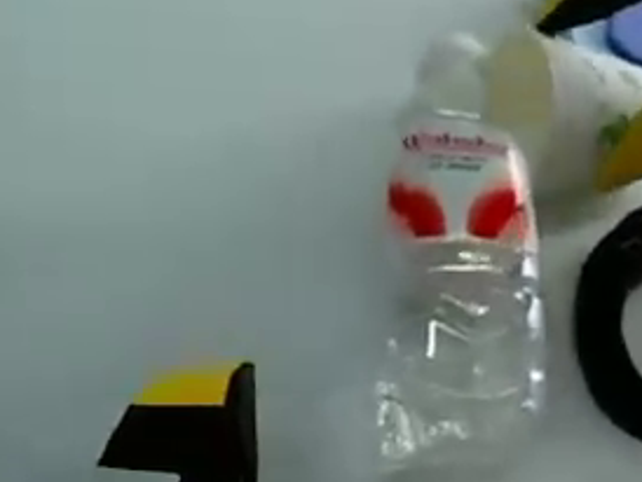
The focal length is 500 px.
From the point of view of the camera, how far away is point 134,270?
0.200 meters

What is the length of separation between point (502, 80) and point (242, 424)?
16.0cm

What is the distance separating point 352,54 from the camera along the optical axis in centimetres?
25.5

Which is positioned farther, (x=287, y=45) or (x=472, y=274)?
(x=287, y=45)

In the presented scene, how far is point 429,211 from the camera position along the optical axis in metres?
0.148

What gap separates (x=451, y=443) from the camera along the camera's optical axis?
15.6 cm

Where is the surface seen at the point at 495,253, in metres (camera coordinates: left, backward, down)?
(-0.051, -0.140, 0.004)

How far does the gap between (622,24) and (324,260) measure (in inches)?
9.68

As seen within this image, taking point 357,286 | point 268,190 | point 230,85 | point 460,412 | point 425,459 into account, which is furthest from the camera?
point 230,85

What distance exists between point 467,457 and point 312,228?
108mm

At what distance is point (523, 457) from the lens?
161mm

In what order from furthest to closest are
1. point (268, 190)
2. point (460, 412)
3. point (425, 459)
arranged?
point (268, 190), point (425, 459), point (460, 412)

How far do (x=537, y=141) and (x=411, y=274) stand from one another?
72 millimetres

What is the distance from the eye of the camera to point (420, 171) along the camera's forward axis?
0.156 meters

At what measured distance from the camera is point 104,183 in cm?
21.9

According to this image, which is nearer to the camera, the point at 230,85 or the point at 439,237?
the point at 439,237

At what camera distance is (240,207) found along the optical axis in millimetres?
213

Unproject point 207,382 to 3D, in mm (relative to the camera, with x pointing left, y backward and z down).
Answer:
(27, -108, 32)

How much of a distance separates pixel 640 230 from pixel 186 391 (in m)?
0.196

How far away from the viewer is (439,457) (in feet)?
0.527

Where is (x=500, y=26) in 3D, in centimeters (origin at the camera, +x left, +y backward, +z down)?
(-10.5, -26.9, -13.1)

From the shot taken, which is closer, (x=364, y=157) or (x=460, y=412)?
(x=460, y=412)

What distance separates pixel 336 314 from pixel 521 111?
0.106m
